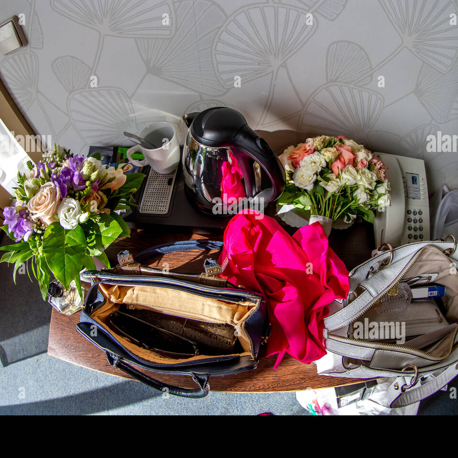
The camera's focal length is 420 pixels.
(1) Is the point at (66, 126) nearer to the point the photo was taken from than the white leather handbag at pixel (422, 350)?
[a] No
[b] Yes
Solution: a
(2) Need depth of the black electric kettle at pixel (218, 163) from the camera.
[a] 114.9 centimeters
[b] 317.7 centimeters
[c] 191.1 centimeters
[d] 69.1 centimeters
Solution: d
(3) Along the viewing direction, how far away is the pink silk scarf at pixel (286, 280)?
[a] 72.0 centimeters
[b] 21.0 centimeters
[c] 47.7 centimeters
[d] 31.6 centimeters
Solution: a
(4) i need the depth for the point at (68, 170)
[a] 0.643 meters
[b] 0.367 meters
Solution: a
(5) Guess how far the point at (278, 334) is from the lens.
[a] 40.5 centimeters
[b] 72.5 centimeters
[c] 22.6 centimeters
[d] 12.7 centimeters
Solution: b
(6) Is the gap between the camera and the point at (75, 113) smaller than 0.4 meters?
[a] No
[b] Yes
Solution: a
